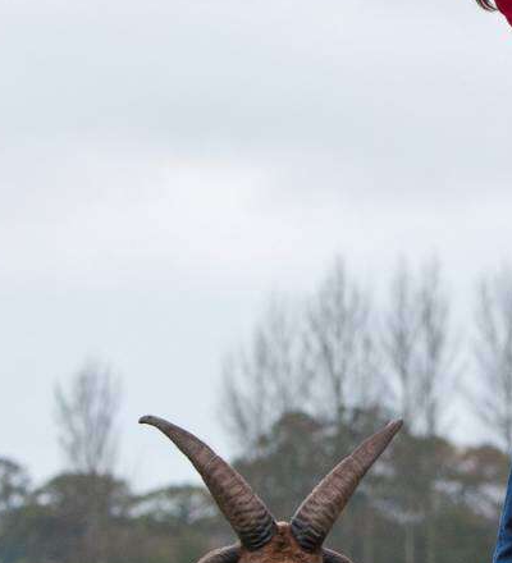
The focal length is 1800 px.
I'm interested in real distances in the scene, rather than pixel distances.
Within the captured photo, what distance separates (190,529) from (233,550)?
50950mm

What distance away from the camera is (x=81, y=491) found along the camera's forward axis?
61.7 metres

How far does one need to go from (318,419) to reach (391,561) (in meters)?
5.75

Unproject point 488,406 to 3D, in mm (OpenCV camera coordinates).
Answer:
(7876, 4228, 60571)

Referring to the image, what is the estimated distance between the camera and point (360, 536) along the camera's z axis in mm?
57176

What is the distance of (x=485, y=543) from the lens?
55.7 m

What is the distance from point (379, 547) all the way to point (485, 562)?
413 cm

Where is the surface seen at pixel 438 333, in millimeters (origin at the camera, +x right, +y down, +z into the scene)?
(6487, 1841, 63712)

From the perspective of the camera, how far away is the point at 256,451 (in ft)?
188

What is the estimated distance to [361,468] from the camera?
249 inches

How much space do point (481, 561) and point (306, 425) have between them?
24.1ft

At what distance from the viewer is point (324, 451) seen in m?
56.9

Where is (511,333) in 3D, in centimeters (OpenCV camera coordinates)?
(867, 176, 6073)

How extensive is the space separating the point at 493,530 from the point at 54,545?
14.8 m

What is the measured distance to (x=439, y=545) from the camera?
183 ft

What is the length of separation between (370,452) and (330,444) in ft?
168

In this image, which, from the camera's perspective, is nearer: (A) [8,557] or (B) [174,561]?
(B) [174,561]

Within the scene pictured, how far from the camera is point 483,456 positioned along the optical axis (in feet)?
198

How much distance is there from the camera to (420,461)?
2349 inches
